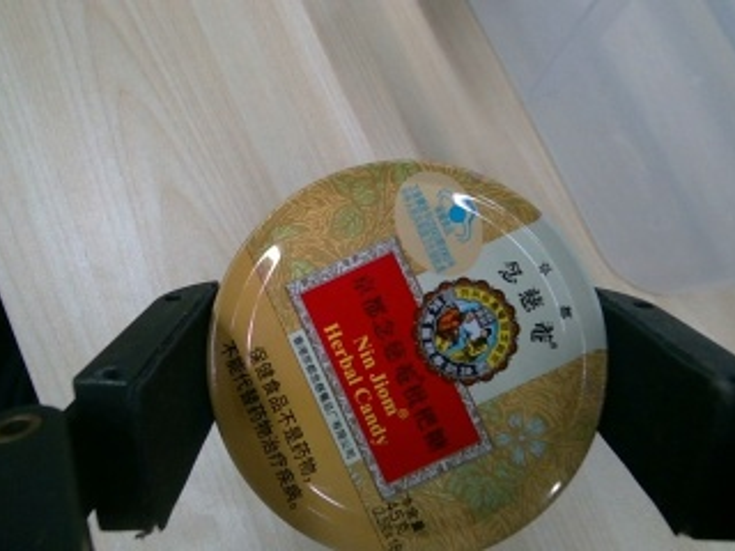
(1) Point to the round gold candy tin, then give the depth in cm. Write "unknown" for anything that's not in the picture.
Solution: 412,354, 7.4 cm
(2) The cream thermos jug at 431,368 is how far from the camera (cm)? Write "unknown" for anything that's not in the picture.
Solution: unknown
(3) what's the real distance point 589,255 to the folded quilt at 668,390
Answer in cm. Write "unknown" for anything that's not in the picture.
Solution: unknown
